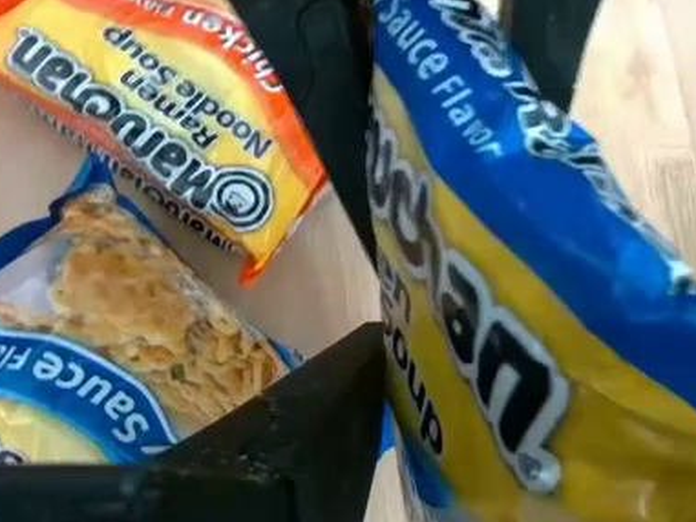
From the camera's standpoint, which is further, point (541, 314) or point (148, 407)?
point (148, 407)

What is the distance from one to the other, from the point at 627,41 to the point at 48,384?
31.7cm

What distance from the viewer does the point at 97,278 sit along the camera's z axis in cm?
17.9

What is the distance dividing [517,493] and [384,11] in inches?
2.69

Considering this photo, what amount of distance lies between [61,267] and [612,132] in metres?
0.254

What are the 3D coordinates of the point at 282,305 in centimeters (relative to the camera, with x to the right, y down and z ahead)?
(-2.4, 1.7, 23.2)

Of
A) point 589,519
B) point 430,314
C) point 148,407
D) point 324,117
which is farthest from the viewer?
point 148,407

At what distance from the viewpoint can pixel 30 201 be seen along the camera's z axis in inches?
8.78

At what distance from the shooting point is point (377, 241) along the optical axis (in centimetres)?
9.8

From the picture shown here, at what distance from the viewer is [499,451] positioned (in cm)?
6.8

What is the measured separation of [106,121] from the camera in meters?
0.205

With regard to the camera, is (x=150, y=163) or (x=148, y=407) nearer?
(x=148, y=407)

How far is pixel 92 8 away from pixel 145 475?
0.217 m

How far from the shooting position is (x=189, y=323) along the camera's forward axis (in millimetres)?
184

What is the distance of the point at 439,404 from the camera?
0.080 metres

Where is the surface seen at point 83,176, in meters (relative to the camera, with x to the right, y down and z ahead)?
(-0.083, -0.027, 0.203)

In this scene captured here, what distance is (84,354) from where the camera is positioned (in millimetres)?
168

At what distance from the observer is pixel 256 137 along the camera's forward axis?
0.211m

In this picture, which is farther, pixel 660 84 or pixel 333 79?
pixel 660 84

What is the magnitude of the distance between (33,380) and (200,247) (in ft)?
0.263

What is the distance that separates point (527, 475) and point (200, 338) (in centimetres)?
13.5

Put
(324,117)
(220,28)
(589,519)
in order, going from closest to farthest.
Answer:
(589,519), (324,117), (220,28)

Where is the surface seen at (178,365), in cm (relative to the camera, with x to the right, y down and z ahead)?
(-4.7, 2.9, 17.6)
